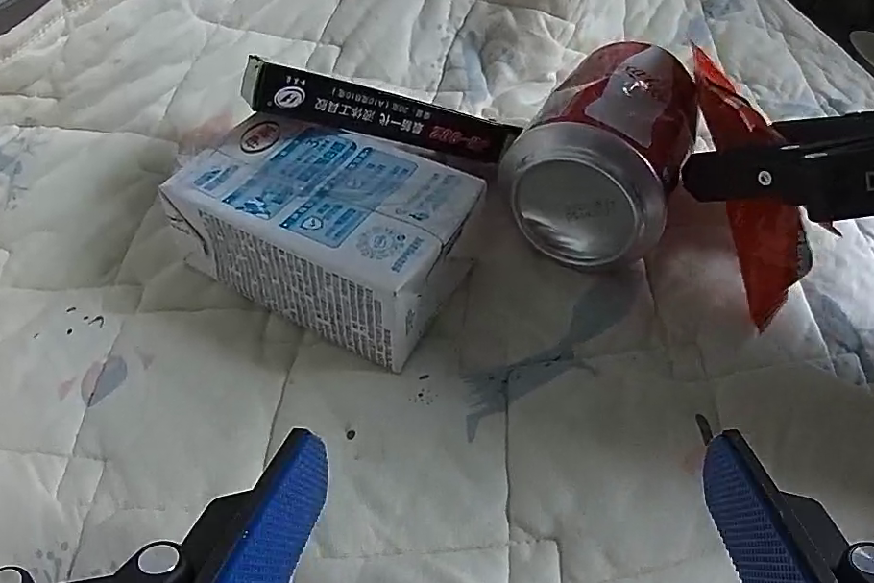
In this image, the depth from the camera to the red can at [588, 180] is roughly 20.2 cm.
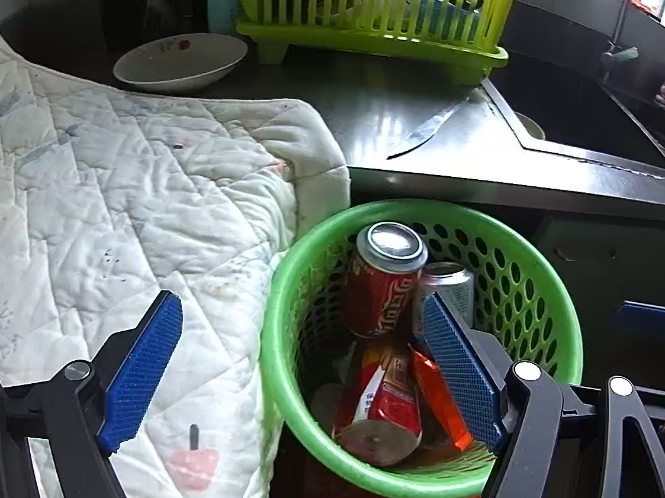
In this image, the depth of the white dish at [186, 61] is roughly 49.2 cm.
